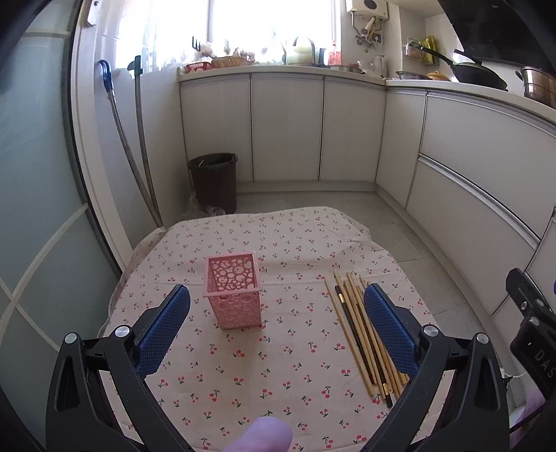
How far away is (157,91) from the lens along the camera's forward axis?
70.8 cm

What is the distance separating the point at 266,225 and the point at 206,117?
86.4 centimetres

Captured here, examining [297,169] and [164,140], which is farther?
[297,169]

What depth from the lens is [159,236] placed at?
55.6 cm

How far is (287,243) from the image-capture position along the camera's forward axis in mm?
490

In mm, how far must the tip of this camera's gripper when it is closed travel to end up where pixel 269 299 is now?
256

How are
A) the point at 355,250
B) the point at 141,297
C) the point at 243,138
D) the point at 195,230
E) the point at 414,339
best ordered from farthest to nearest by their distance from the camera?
1. the point at 243,138
2. the point at 195,230
3. the point at 355,250
4. the point at 141,297
5. the point at 414,339

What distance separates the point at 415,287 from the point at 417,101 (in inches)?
33.87

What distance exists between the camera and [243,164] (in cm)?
122.4

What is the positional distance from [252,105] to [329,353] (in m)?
1.159

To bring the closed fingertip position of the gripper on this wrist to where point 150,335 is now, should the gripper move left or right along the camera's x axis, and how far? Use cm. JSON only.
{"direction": "left", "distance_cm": 5.1}

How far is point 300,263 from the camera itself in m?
0.438

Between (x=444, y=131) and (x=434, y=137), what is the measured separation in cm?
7.2

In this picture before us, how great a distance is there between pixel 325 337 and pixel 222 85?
3.945ft

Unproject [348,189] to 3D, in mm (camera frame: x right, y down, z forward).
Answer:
(467, -250, 1368)

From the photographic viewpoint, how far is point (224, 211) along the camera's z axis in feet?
3.312

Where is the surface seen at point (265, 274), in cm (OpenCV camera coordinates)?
(-2.5, 9.4, 42.0)

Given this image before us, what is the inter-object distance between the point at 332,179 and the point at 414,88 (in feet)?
2.538

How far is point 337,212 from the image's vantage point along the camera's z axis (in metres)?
0.607

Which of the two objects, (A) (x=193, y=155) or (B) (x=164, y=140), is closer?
(B) (x=164, y=140)

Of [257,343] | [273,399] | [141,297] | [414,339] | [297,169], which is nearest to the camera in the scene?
[414,339]

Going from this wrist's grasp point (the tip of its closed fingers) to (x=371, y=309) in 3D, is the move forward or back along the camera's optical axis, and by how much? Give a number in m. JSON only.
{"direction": "back", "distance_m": 0.032}

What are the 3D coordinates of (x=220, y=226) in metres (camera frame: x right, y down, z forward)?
(-0.153, -0.001, 0.554)

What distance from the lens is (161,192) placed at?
0.862 m

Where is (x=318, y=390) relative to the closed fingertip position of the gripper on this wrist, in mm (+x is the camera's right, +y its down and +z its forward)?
(55, 188, 95)

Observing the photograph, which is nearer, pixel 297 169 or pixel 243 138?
pixel 243 138

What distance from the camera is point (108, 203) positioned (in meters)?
0.366
